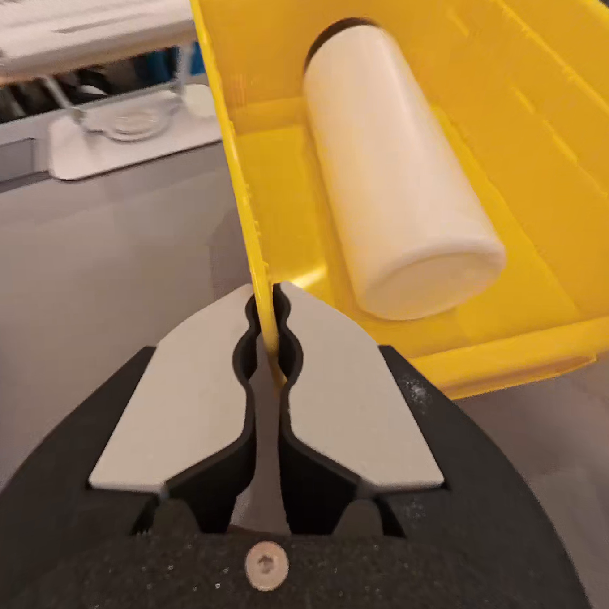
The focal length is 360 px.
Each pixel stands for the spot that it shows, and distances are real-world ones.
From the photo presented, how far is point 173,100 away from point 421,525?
1.883 feet

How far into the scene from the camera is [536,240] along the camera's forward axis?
25.2cm

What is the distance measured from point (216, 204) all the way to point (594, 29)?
11.63 inches

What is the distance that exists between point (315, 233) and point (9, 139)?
487 mm

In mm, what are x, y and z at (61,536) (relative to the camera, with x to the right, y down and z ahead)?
(-38, 36, 51)

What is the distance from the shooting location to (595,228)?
0.219m

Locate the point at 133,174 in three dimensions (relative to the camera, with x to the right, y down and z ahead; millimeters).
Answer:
(-202, -149, 404)

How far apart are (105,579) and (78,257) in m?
0.350

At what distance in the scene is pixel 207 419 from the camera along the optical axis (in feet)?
0.236

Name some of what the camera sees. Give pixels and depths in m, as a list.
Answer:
- yellow bin (568, 118): 0.228 m
- cream-white bottle (396, 173): 0.190 m
- dark lid (342, 25): 0.254 m

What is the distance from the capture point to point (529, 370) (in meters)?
0.164

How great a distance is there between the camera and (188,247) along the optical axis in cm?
33.3

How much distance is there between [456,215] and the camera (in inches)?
6.98

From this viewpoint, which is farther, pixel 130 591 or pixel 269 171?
pixel 269 171

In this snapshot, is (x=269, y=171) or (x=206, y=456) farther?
(x=269, y=171)

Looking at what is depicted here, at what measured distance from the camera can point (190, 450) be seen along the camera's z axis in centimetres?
6.6

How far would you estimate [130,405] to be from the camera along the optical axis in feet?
0.242

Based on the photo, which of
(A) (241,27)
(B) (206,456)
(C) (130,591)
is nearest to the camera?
(C) (130,591)
